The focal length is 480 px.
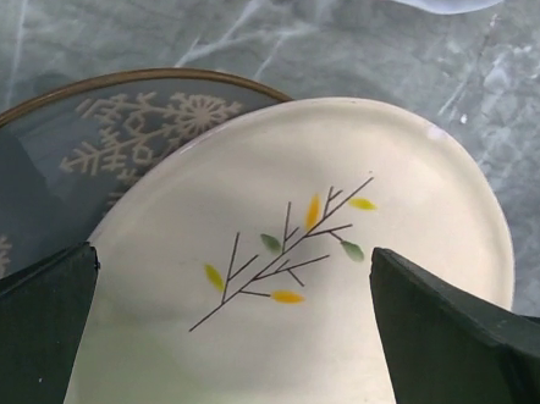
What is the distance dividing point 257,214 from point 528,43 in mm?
222

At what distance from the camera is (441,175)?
20.2cm

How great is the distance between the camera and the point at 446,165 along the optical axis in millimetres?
201

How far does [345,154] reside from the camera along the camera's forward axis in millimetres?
184

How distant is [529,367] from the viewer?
0.07 meters

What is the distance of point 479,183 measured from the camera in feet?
0.68

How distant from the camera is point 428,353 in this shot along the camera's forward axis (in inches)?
4.00

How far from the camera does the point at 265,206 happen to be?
180 millimetres

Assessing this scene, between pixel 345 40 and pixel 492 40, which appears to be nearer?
pixel 345 40

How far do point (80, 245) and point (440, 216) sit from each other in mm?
148

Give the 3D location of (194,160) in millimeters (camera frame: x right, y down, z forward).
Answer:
(-26, -14, 161)

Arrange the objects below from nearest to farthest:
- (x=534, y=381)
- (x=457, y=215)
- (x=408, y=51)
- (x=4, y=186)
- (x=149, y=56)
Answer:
(x=534, y=381) → (x=4, y=186) → (x=149, y=56) → (x=457, y=215) → (x=408, y=51)

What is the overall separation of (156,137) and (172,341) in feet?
0.26

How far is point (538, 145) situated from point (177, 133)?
27.2cm

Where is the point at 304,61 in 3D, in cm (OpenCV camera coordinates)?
(1.5, -6.1, 20.7)

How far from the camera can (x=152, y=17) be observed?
166mm

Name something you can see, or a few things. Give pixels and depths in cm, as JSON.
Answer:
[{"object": "snowflake plate", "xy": [9, 184], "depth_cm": 14.1}, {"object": "cream plate", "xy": [314, 305], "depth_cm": 20.2}]

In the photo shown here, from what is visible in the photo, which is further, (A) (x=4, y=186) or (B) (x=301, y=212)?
(B) (x=301, y=212)
